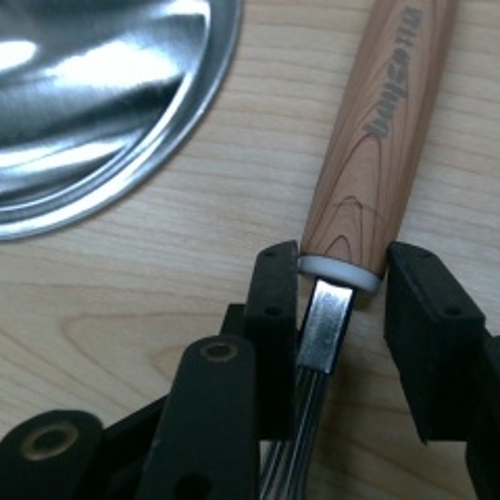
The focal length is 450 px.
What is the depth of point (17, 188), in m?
0.13
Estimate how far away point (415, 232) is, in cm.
12.1
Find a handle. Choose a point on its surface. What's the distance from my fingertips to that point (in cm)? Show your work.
Where the fingertips would meet: at (341, 276), depth ≈ 11.2 cm
Handle: at (371, 159), depth ≈ 9.1 cm
Ahead = object depth − fingertip depth = 9.1 − 11.2 = -2.1 cm
Right of the fingertips ≈ 0.5 cm
Down from the fingertips ≈ -2.5 cm
Total distance = √(ahead² + right² + down²) = √((-2.1)² + 0.5² + (-2.5)²) = 3.3 cm
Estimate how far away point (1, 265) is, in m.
0.13
